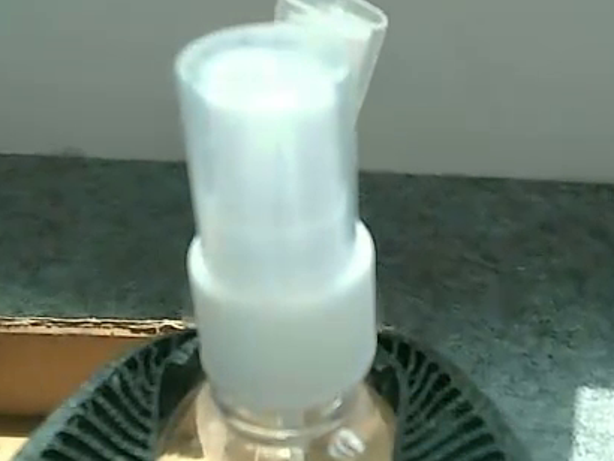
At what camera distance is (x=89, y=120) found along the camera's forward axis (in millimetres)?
330

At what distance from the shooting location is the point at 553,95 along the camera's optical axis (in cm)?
28.3

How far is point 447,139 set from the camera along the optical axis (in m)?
0.305

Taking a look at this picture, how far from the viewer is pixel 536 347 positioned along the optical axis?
233 mm

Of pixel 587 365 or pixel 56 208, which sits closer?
pixel 587 365

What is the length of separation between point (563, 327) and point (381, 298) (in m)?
0.065

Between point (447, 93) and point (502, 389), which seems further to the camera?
point (447, 93)

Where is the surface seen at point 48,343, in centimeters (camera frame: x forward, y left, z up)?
(19.9, 7.5, -3.3)

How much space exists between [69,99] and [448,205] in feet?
0.610

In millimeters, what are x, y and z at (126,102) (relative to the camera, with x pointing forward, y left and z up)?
(320, 86, 61)

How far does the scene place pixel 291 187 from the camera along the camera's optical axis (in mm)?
85

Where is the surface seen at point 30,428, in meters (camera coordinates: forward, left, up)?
(0.215, 0.086, -0.062)

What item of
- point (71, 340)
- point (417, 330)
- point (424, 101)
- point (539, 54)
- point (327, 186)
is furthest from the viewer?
point (424, 101)

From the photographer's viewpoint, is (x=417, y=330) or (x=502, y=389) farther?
(x=417, y=330)

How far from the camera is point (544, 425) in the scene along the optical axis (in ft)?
0.687

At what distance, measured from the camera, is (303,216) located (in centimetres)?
8.8

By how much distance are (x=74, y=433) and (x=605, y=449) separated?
16.9 cm

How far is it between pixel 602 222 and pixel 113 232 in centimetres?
20.8

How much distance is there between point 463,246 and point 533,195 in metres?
0.050

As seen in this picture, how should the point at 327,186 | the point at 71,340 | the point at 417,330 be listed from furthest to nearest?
the point at 417,330 > the point at 71,340 > the point at 327,186

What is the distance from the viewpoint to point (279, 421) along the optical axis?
0.330ft

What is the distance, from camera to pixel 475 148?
0.305m

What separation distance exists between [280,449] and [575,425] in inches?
5.49
